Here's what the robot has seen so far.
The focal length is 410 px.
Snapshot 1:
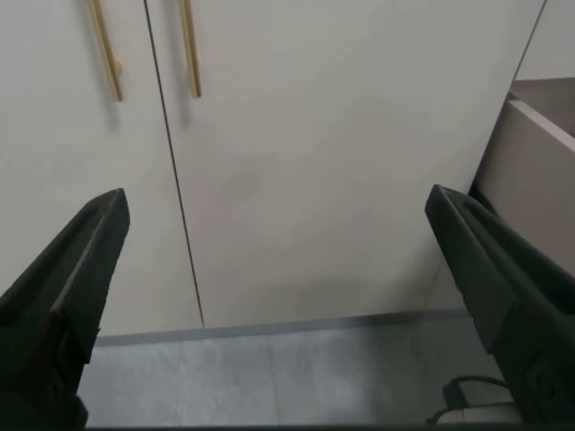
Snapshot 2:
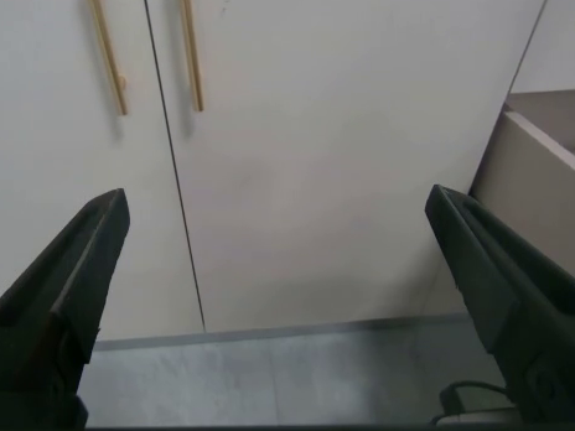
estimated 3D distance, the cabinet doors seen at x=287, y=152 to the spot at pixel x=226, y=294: 28.0 cm
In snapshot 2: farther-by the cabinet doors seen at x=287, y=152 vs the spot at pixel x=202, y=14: 12.1 cm
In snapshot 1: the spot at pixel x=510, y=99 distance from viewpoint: 54.1 cm
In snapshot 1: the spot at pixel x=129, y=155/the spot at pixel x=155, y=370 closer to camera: The spot at pixel x=129, y=155
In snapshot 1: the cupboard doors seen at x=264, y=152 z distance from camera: 49.6 cm
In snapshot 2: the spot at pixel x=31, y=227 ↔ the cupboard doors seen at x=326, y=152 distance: 39.6 cm
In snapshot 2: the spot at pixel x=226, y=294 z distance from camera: 66.2 cm
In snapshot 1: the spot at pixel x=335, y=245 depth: 62.8 cm
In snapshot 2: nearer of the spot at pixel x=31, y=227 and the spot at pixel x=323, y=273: The spot at pixel x=31, y=227
